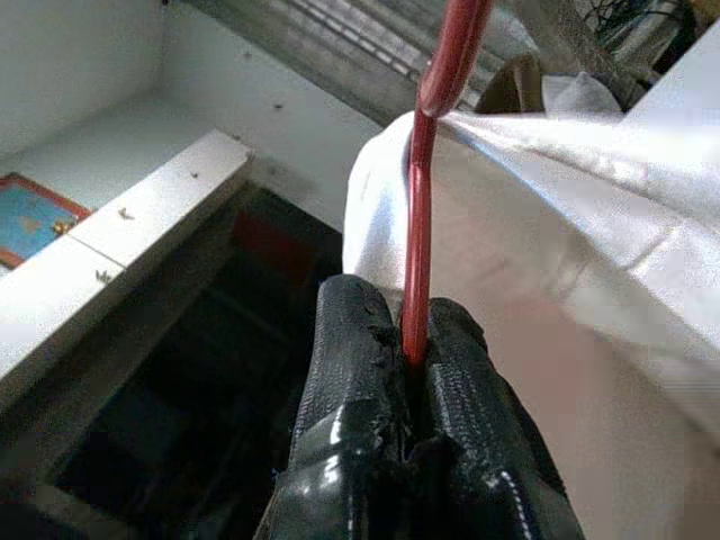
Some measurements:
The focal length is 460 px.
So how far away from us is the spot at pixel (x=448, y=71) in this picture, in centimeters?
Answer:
Roughly 7 cm
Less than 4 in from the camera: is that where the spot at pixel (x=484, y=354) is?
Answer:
Yes
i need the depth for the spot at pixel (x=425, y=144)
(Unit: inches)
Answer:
Roughly 3 in
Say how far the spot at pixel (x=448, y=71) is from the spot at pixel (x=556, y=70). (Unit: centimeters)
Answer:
Roughly 110 cm
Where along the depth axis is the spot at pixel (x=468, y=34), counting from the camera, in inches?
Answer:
Roughly 3 in
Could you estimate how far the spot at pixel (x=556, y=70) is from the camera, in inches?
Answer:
Roughly 39 in
